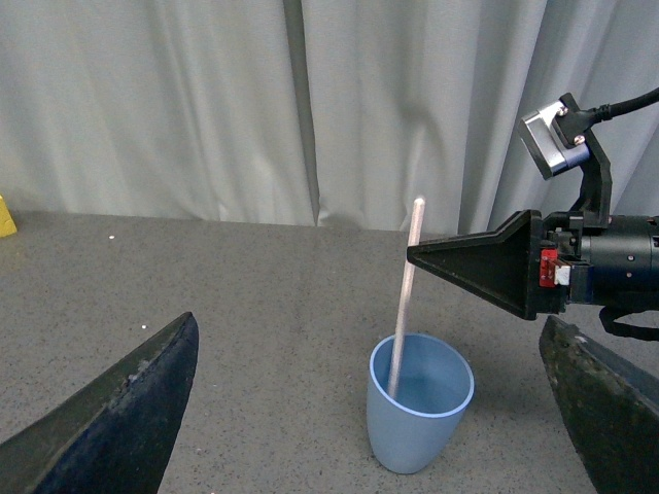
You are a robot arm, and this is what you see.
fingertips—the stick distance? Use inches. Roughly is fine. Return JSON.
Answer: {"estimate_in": 8}
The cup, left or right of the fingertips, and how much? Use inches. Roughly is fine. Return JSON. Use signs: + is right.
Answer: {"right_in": 2}
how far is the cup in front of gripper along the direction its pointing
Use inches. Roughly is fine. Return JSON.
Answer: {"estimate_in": 4}
